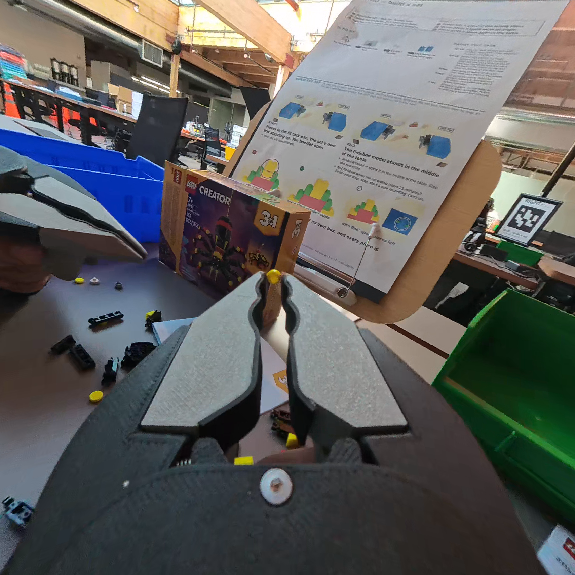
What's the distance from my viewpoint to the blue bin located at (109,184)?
~0.36 meters
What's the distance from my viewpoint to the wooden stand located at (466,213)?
~0.31 meters
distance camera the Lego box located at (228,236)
~0.31 meters
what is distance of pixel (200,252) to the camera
~0.34 meters
